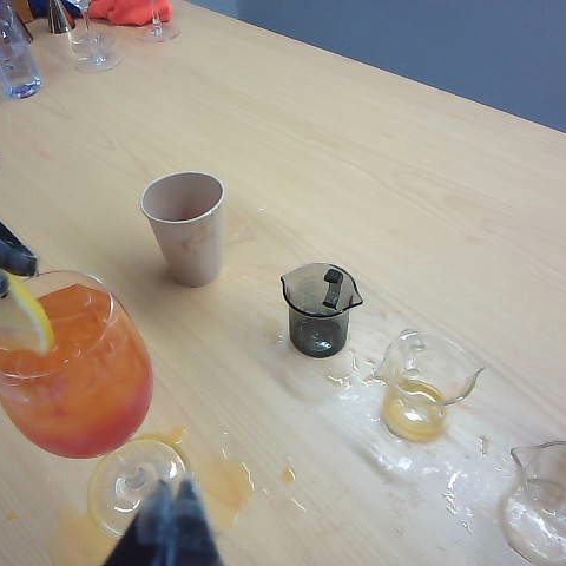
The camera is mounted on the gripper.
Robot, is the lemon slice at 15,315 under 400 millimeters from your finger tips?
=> yes
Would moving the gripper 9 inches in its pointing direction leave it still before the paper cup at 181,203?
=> yes
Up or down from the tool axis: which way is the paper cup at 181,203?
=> down
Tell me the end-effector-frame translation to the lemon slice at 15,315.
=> 88 millimeters left / 57 millimeters down / 133 millimeters forward
